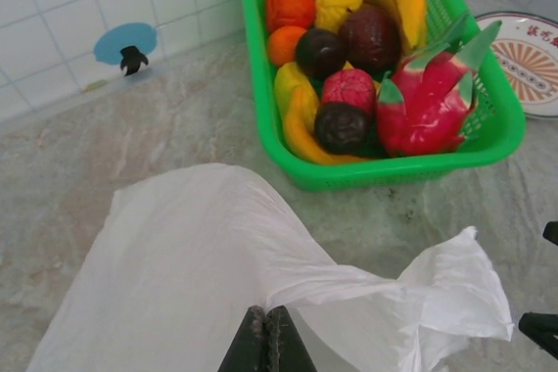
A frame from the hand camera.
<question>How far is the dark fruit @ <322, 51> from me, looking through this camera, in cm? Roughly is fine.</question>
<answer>The camera is 45 centimetres from the dark fruit @ <322, 51>.</answer>
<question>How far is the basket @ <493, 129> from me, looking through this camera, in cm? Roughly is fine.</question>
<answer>The camera is 39 centimetres from the basket @ <493, 129>.</answer>
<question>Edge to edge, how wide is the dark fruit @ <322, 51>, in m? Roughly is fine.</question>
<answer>The dark fruit @ <322, 51>: about 0.06 metres.</answer>
